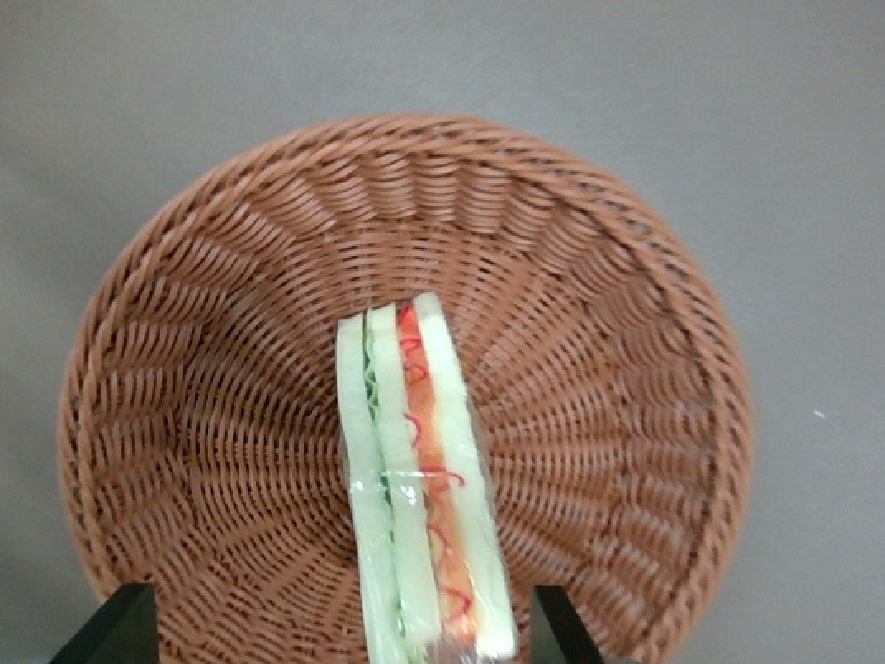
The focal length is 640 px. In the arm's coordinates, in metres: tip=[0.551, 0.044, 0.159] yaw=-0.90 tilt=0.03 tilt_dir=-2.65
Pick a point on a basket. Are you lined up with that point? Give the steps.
Basket: pixel (198, 443)
Spot straight below the gripper: (363, 491)
Gap right in the image ~ -0.086 m
Gap up in the image ~ -0.005 m (as if seen from straight overhead; perspective puts the point's pixel above the landing spot)
Image right, in the arm's axes = (cos(yaw), sin(yaw)) = (cos(-0.90), sin(-0.90)) = (0.622, -0.783)
Image up, in the arm's axes = (-sin(yaw), cos(yaw)) = (0.783, 0.622)
Move = gap right * image right + gap up * image up = -0.086 * (0.622, -0.783) + (-0.005) * (0.783, 0.622) = (-0.057, 0.064) m
New position = tip + move = (0.551, 0.044) + (-0.057, 0.064) = (0.494, 0.108) m
Length of the move = sqrt((-0.057)**2 + 0.064**2) = 0.086 m
Lined up (within 0.02 m)? 0.086 >= 0.02, so no
